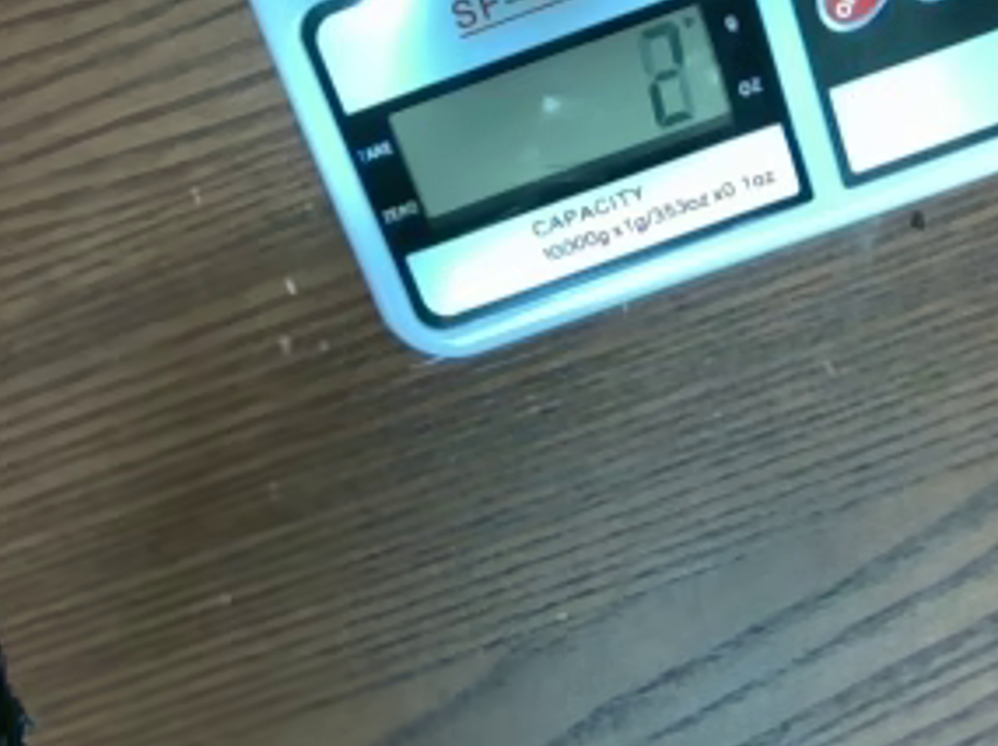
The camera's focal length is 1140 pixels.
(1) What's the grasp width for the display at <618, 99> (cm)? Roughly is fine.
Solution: Approx. 2 cm
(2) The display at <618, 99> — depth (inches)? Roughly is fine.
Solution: Approx. 7 in
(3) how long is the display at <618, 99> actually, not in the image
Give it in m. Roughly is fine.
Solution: Approx. 0.05 m
